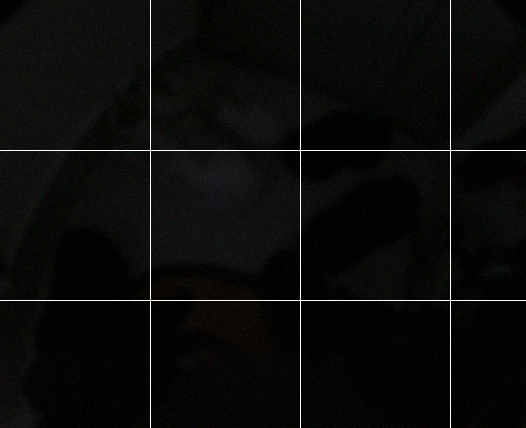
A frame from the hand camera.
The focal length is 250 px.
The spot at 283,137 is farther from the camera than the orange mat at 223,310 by 11 cm.
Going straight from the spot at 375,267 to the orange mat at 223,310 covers 25 cm.
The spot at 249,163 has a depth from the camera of 36 cm.
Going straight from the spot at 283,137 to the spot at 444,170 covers 44 cm.
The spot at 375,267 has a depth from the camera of 37 cm.
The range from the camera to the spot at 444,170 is 49 cm.
